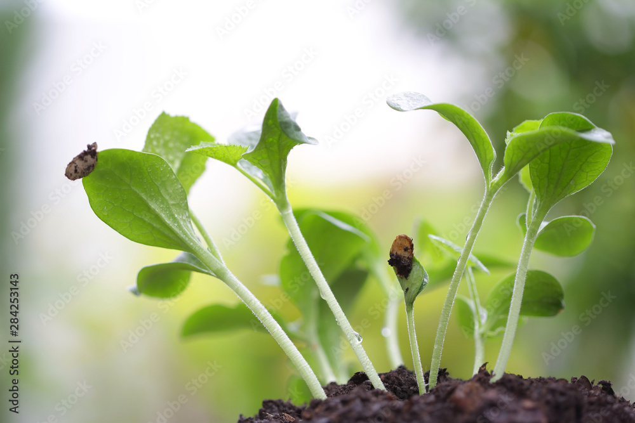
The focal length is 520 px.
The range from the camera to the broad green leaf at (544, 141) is 14.4 centimeters.
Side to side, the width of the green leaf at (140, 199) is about 2.7 centimeters.
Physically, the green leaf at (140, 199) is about 4.1 centimeters in length.
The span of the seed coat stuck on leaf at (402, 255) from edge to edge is 0.7 centimeters.
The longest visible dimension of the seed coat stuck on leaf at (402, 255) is 1.3 centimeters.
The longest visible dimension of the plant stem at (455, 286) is 6.6 centimeters.
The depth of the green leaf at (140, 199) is 16.8 centimeters.
